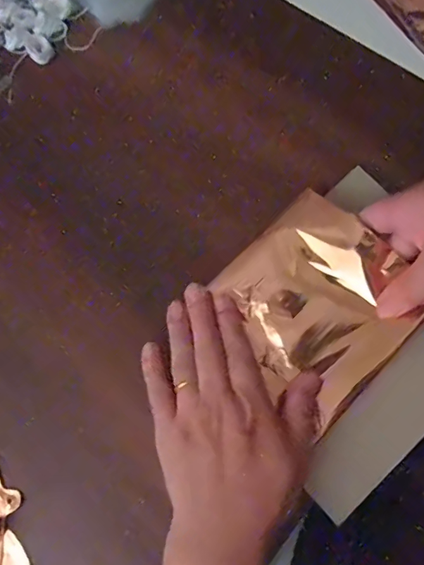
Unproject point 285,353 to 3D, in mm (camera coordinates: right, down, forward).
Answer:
(51, 50, 298)

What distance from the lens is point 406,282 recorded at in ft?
0.911

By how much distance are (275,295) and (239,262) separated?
0.035m

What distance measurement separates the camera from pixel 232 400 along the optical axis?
10.37 inches

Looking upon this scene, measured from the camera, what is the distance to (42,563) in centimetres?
27.7

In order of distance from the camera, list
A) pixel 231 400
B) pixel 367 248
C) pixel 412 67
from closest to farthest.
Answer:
pixel 231 400, pixel 367 248, pixel 412 67

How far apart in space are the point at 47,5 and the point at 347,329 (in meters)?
0.371

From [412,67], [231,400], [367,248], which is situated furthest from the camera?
[412,67]

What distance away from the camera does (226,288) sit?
0.311 m

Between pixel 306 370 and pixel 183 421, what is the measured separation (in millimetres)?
89

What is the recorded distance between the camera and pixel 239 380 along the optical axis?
0.889 ft

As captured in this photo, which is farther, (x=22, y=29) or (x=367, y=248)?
(x=22, y=29)

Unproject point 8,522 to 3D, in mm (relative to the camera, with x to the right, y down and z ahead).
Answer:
(-129, 154, 280)

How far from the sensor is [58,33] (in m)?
0.396

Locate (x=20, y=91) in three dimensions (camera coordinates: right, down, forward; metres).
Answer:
(-0.158, -0.158, 0.390)

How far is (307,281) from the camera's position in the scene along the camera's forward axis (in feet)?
0.997

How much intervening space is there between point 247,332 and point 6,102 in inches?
11.04

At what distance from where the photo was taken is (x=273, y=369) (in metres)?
0.294

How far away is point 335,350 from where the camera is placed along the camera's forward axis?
0.969ft

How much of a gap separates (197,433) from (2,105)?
31.5cm

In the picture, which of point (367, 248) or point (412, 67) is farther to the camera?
point (412, 67)

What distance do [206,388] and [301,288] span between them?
3.77 inches

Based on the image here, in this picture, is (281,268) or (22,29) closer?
(281,268)
